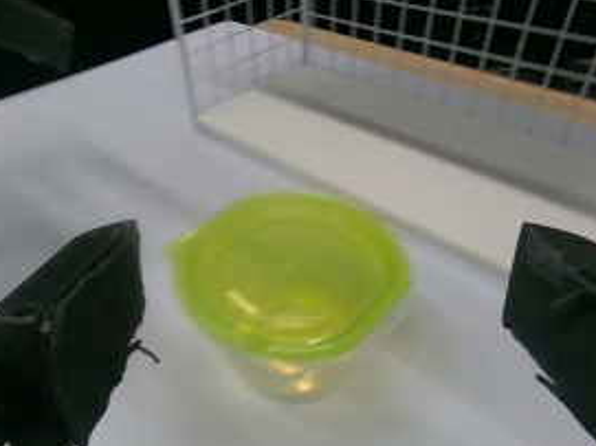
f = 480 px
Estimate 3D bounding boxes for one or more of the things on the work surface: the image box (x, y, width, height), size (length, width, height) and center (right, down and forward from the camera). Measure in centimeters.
1. clear container with green lid: [169, 191, 242, 209], [10.1, 9.8, 6.3], [-0.2, 4.3, 23.9] cm

